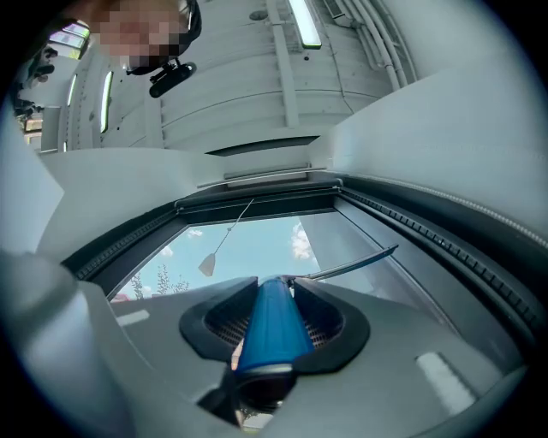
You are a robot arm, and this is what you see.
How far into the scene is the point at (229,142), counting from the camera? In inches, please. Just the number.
44.1
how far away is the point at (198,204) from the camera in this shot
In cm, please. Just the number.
47.0
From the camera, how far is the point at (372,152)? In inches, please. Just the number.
12.4
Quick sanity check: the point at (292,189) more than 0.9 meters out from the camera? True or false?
False.
